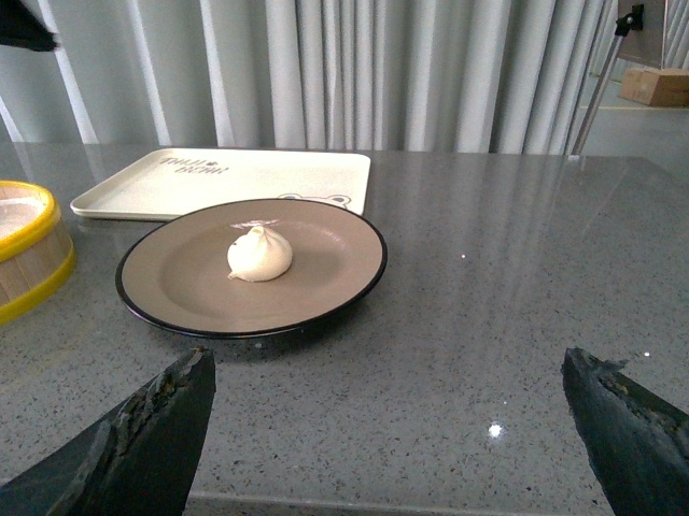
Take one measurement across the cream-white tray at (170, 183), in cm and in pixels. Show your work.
True size ~ 38.3 cm
Edge pixels: (98, 184), (366, 184)
Size in pixels = 366 - 98 = 268 px
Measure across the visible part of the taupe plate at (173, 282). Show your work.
True size ~ 21.5 cm
Edge pixels: (116, 285), (385, 251)
Size in pixels = sqrt((385 - 116)**2 + (285 - 251)**2) = 271 px
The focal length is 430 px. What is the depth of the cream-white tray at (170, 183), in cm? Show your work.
Depth = focal length * true size / size in pixels = 430 * 38.3 / 268 = 61.5 cm
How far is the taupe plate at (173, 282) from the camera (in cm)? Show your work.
Depth = focal length * true size / size in pixels = 430 * 21.5 / 271 = 34.1 cm
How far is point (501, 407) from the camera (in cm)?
28.4
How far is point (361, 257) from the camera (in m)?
0.380
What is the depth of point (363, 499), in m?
0.231
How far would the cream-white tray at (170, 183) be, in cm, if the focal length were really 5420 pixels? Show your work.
Depth = focal length * true size / size in pixels = 5420 * 38.3 / 268 = 774.6 cm
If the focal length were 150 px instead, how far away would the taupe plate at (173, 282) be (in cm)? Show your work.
Depth = focal length * true size / size in pixels = 150 * 21.5 / 271 = 11.9 cm
